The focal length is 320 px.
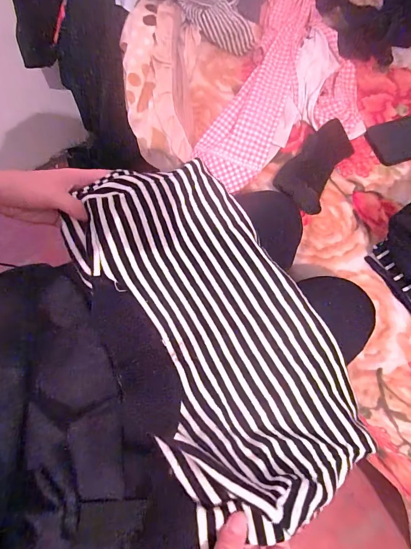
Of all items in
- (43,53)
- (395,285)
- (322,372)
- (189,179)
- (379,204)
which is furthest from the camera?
(43,53)

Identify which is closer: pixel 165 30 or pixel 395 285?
pixel 395 285

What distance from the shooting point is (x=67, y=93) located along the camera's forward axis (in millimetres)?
1007

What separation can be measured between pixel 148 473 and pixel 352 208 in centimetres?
46.1

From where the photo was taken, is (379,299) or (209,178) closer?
(209,178)

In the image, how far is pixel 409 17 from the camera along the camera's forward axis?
630mm

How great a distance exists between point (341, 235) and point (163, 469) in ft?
1.32

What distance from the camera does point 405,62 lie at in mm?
632

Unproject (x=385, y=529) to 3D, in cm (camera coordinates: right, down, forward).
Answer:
(47.1, 66.6, 85.9)

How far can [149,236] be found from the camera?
14.65 inches

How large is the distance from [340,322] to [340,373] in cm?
10.8

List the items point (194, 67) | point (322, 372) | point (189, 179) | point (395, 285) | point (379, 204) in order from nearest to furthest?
point (322, 372) → point (189, 179) → point (395, 285) → point (379, 204) → point (194, 67)

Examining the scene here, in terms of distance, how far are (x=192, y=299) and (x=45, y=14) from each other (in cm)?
74.9

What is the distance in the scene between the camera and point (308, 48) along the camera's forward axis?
0.54 metres

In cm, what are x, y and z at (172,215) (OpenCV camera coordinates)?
(-4.0, -7.2, 38.2)

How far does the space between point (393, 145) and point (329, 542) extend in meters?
1.01

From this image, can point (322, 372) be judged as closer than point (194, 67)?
Yes

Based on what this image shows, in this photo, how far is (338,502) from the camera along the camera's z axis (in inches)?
36.48

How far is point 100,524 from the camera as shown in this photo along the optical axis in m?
0.31

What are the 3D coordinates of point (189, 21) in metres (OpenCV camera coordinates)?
(-0.030, -0.462, 0.554)

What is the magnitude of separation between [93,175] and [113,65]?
53.5cm

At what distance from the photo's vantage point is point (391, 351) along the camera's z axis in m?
0.48

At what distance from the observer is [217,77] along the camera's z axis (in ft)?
1.89
